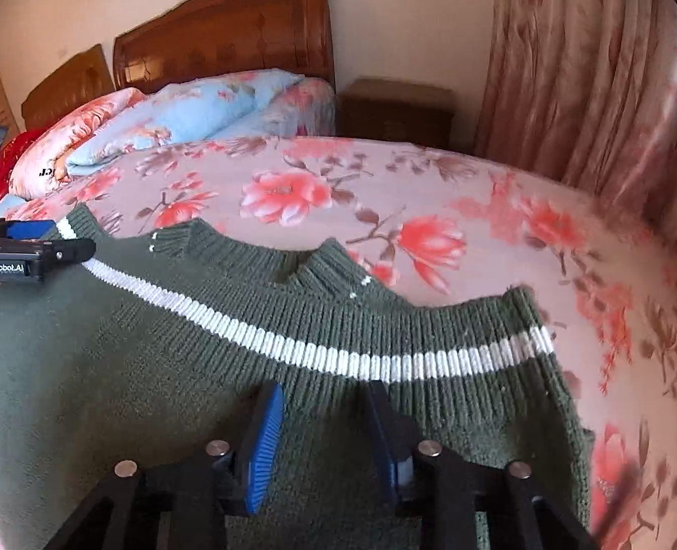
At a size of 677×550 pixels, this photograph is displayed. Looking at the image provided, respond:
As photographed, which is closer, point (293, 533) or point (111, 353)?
point (293, 533)

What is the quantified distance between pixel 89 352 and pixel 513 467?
19.8 cm

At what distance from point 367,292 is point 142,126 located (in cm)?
88.6

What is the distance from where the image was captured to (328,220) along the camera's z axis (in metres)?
0.216

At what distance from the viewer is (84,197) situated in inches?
11.56

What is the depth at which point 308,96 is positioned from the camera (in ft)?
3.639

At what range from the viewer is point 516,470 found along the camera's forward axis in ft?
0.194

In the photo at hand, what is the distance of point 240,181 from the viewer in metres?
0.261

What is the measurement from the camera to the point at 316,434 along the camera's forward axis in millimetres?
108

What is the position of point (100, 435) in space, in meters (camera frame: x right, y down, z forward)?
(-0.109, 0.071, 0.095)

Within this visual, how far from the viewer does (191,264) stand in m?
0.172

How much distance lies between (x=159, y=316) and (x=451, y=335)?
149mm

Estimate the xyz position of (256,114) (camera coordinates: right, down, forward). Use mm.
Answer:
(-277, -571, 956)

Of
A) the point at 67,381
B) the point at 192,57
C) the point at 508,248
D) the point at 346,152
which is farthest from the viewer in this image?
the point at 192,57

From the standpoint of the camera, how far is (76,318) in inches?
5.62

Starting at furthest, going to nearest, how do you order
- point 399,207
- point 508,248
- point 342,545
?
point 399,207 → point 508,248 → point 342,545

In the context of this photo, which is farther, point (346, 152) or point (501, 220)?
point (346, 152)

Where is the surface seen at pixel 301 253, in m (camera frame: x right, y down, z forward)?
(-0.021, -0.013, 0.180)

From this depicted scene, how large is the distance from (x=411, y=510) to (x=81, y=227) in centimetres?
29.4

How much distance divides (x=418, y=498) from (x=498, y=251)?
0.586ft

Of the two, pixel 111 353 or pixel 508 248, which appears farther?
pixel 508 248

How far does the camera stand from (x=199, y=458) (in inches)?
2.55

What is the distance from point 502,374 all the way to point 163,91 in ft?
4.632
